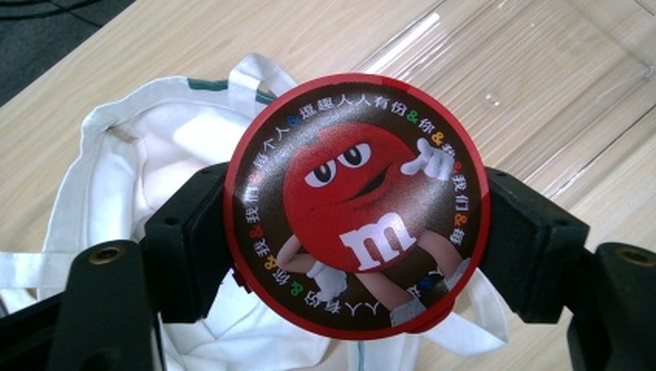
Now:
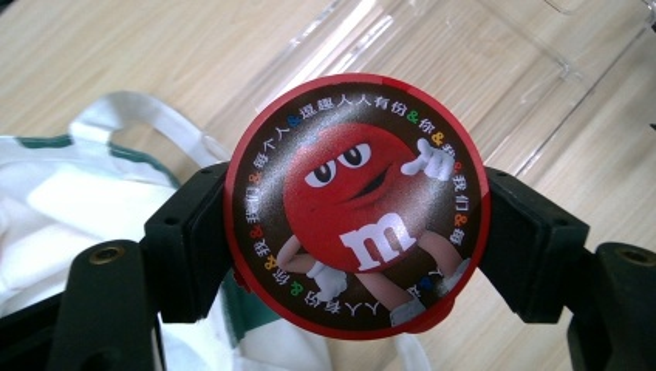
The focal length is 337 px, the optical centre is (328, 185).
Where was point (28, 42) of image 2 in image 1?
[171, 12]
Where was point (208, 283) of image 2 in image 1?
on the gripper
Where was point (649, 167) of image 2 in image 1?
out of view
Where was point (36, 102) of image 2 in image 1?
[172, 62]
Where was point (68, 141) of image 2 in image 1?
[225, 85]
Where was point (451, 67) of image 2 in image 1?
[538, 61]
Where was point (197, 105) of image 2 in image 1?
[307, 75]
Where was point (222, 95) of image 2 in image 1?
[329, 68]
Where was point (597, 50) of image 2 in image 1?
out of view
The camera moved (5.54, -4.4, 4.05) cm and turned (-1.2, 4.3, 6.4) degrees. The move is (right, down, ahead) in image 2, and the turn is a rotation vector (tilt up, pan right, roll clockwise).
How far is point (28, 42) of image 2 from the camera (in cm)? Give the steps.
Same point in image 1: (171, 12)
Lens distortion: small
With the camera's turn undone = (171, 12) rotated by (1.2, -4.3, -6.4) degrees = (117, 17)
Disparity in x = 117 - 28 = 89 px
Pixels from centre = 117 - 328 = -211 px
Depth = (focal length * move right - pixels from centre * move ahead) / disparity = (337 * 5.54 - (-211) * 4.05) / 89 = (1866.98 - (-854.55)) / 89 = 2721.53 / 89 = 30.6 cm
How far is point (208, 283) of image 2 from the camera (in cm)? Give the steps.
Same point in image 1: it moves with the camera, so can't triangulate
Depth: about 7.5 cm
